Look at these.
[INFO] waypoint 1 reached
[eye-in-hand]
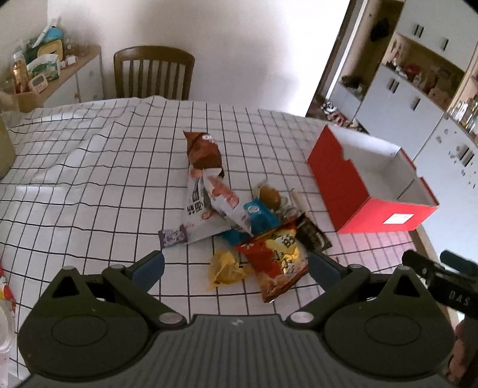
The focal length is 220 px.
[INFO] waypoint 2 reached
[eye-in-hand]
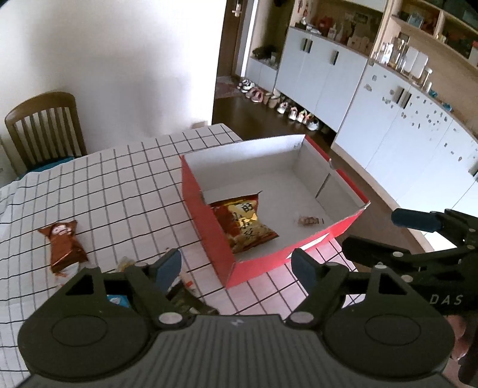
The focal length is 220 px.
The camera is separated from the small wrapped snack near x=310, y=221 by 43.0 cm.
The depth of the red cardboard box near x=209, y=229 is 31.9 cm.
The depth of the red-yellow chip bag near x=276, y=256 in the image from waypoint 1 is 26.2 cm.
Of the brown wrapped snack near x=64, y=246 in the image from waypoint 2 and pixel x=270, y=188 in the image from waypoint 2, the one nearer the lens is the brown wrapped snack near x=64, y=246 in the image from waypoint 2.
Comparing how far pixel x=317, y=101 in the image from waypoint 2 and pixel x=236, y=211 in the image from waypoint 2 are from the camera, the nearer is pixel x=236, y=211 in the image from waypoint 2.
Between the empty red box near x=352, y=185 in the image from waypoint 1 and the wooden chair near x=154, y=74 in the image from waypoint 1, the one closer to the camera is the empty red box.
